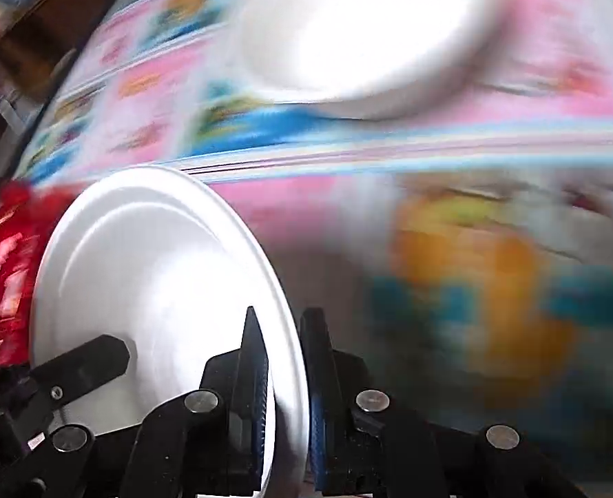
- I'm trying to tell which is farther from the camera, the point at (136, 71) or the point at (562, 330).
Options: the point at (562, 330) | the point at (136, 71)
- the point at (136, 71)
- Ranking the point at (351, 113) and the point at (208, 469) by distance from the camera, which comes out farther?
Options: the point at (208, 469) | the point at (351, 113)
- the point at (351, 113)
- what is distance between the point at (351, 113) and the point at (136, 71)
Options: 71.2 centimetres | 44.6 centimetres | 27.9 centimetres | 17.5 centimetres
- 27.9 centimetres
- How much farther away does the point at (35, 98) sit than the point at (457, 286)?
Options: 51.6 centimetres | 180.1 centimetres | 336.4 centimetres | 96.4 centimetres
- 180.1 centimetres
- Depth estimate for the point at (470, 408), please.
Options: 13.6 centimetres | 3.4 centimetres | 6.8 centimetres | 26.9 centimetres
- 13.6 centimetres
- Please give distance of the point at (562, 330) from the point at (35, 98).
Options: 260.4 centimetres | 128.2 centimetres | 63.1 centimetres
- 260.4 centimetres
